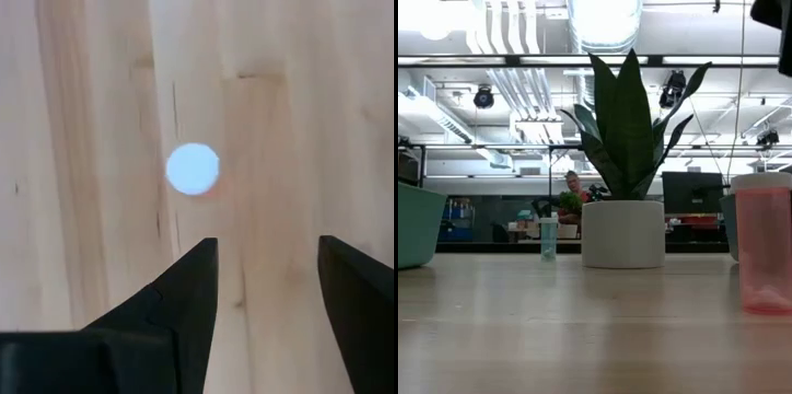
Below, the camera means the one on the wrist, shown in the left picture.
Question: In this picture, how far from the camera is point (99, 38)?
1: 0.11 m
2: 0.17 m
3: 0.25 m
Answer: 3

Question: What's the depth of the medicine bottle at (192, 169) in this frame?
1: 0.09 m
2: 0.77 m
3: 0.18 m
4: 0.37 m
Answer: 3

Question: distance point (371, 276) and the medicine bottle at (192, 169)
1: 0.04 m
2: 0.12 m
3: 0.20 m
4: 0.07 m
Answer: 2

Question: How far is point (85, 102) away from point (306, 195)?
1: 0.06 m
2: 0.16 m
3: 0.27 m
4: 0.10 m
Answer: 2

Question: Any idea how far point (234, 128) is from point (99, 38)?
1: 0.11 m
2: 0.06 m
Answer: 1

